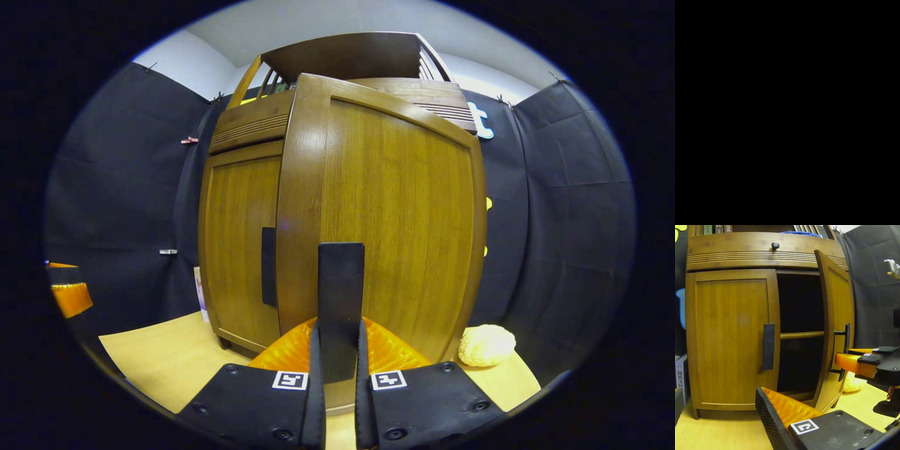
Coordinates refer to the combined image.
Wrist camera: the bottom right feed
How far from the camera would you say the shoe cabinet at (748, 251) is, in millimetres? about 357 millimetres
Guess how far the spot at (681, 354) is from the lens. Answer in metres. about 0.686 metres
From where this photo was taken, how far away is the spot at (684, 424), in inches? about 14.3 inches
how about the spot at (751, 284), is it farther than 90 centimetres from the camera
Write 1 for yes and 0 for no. 0
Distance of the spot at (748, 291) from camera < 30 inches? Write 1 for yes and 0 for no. 1
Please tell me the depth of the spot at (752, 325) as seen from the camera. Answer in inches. about 15.5 inches
